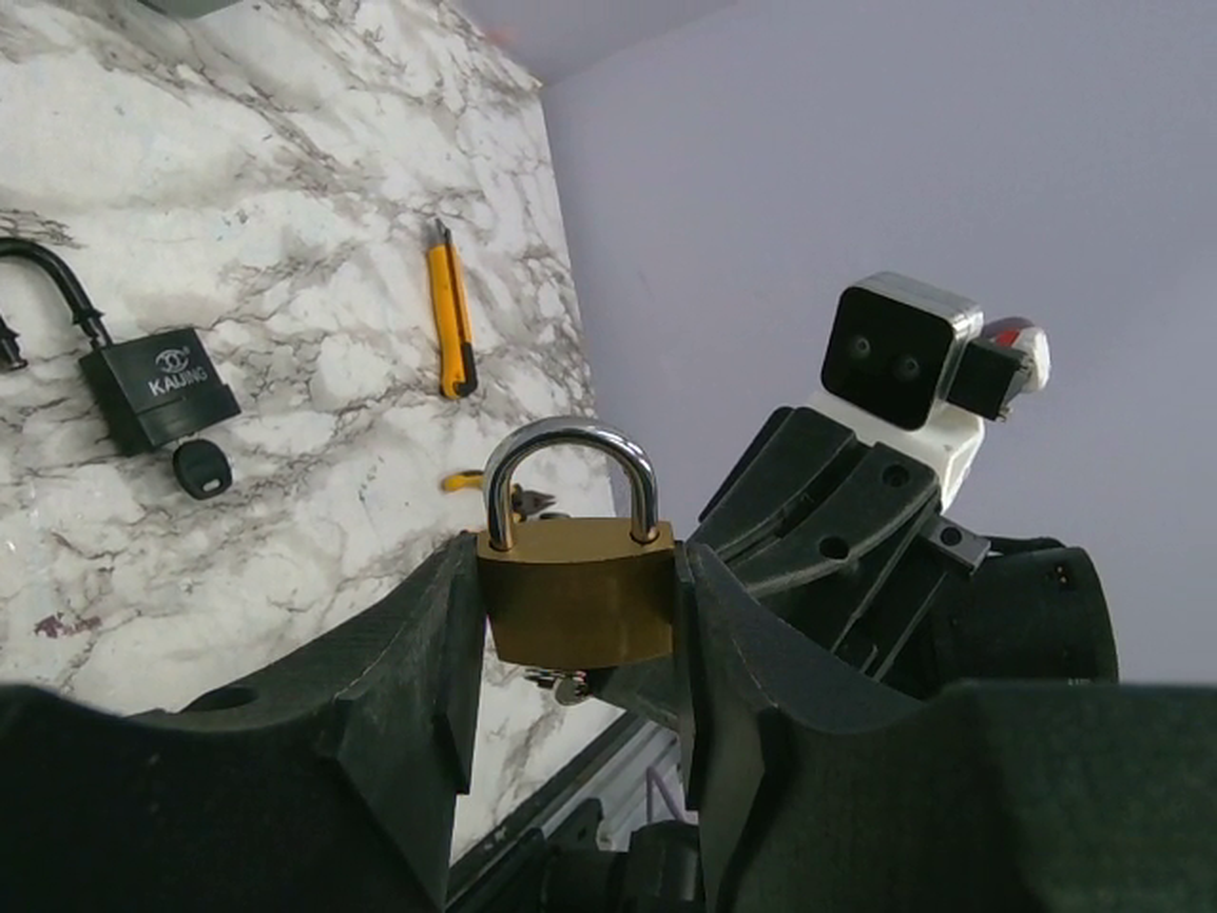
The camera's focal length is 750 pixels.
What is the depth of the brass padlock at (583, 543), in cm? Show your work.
Real span ≈ 3.6 cm
Opposite edges: (478, 543), (674, 543)
Span in pixels = 674 − 478 = 196 px
Distance = focal length × real span ÷ span in pixels = 750 × 3.6 ÷ 196 = 13.8 cm
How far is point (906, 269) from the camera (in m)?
0.743
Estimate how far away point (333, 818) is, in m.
0.062
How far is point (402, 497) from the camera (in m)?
0.511
